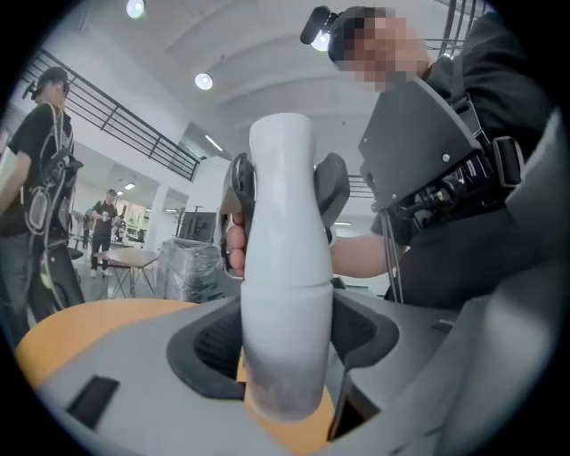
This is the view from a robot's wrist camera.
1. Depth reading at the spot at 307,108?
5.16 m
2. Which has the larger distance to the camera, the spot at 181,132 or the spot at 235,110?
the spot at 235,110
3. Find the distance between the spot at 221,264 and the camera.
1.90 m
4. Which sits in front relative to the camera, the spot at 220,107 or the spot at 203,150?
the spot at 220,107
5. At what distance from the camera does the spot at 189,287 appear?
1.42 m
